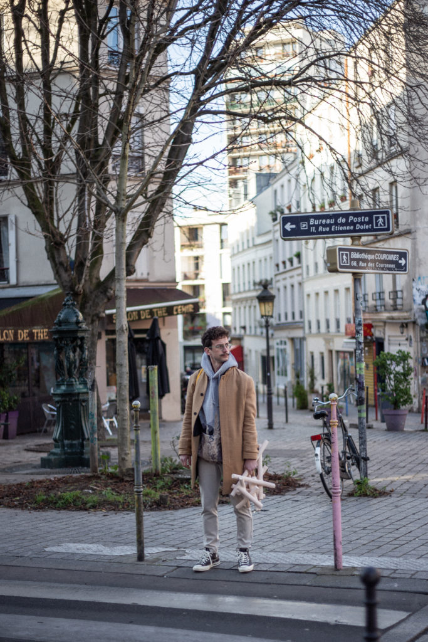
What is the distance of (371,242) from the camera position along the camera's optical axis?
125 feet

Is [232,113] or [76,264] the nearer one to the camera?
[232,113]

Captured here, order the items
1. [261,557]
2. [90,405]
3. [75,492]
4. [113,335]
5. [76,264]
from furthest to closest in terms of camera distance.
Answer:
[113,335] > [76,264] > [90,405] > [75,492] > [261,557]

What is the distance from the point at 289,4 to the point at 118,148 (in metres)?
10.3

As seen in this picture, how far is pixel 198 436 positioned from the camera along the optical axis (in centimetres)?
652

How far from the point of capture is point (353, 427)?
21.7 metres

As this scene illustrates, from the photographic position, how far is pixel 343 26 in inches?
469

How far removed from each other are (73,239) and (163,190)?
9.57 meters

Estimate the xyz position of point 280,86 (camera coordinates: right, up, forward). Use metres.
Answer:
(0.99, 3.49, 12.84)

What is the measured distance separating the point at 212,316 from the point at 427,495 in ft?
112

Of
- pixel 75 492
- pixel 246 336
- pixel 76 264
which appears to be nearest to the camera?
pixel 75 492

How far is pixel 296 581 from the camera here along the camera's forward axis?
6.04 metres

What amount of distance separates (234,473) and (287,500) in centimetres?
374

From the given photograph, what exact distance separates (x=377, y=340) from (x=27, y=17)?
27.9 m

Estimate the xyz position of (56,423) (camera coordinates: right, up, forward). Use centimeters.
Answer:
(-250, -163, 1370)

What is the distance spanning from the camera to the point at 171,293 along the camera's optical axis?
26875mm

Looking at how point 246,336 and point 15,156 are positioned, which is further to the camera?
point 246,336

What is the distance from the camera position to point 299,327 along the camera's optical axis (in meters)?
55.0

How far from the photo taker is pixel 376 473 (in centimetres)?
1195

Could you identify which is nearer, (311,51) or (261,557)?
(261,557)

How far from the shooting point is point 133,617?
526cm

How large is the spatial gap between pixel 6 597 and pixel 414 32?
9.40 metres

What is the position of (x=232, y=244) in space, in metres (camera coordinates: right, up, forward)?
(1.69, 6.90, 77.38)
